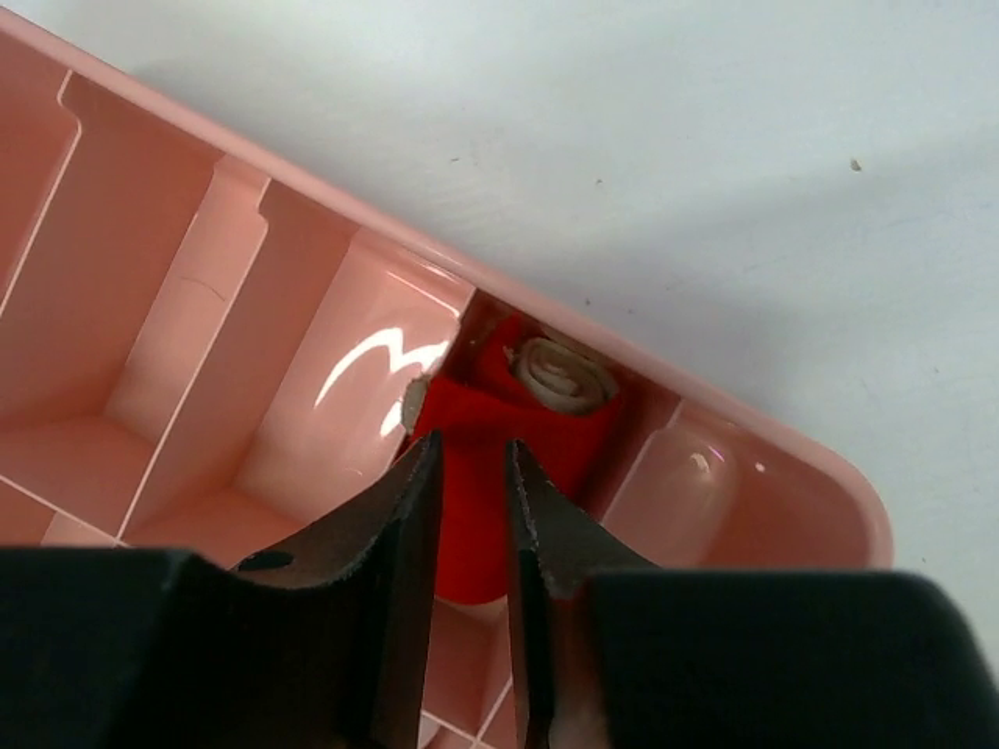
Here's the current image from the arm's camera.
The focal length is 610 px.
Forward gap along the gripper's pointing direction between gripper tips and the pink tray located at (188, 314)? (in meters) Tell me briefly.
Estimated 0.088 m.
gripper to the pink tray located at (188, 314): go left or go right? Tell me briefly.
Hmm, left.
